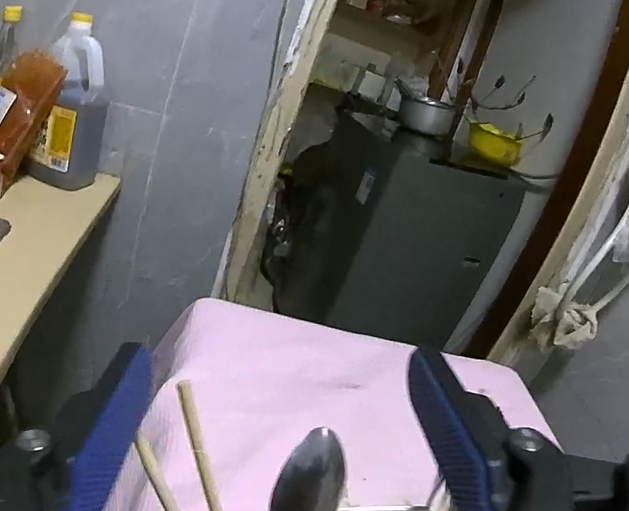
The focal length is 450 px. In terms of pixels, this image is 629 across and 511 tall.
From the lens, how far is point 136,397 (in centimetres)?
10.1

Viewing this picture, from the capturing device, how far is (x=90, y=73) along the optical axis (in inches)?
20.75

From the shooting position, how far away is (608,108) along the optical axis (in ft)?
2.692

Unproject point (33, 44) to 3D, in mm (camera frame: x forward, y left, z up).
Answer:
(544, 436, 330)

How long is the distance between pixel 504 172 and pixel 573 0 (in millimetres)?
677

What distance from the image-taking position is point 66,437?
7.3 cm

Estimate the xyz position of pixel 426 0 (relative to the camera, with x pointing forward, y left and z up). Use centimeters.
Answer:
(179.5, -54.1, 117.0)

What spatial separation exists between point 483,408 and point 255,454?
0.939 feet

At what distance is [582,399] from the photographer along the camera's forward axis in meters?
0.890

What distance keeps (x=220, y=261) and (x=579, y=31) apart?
129.5 centimetres

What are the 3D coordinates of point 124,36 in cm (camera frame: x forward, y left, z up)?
(57.4, 28.2, 32.9)

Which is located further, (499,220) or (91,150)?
(499,220)

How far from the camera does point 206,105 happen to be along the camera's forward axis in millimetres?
651

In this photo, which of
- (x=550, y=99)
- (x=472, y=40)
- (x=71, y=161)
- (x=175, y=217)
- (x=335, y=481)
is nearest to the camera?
(x=335, y=481)

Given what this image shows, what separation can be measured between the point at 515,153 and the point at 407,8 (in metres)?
0.949

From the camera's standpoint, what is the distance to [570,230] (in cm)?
91.1

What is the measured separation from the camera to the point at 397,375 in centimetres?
49.1

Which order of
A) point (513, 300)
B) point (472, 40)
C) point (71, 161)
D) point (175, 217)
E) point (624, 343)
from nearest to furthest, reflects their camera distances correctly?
point (71, 161) → point (175, 217) → point (624, 343) → point (513, 300) → point (472, 40)

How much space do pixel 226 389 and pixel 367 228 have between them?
875 millimetres

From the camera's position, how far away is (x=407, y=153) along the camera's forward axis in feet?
3.670

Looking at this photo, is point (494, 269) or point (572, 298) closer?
point (572, 298)

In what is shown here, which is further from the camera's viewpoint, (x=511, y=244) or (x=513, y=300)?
(x=511, y=244)

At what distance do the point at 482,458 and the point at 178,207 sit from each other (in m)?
0.711
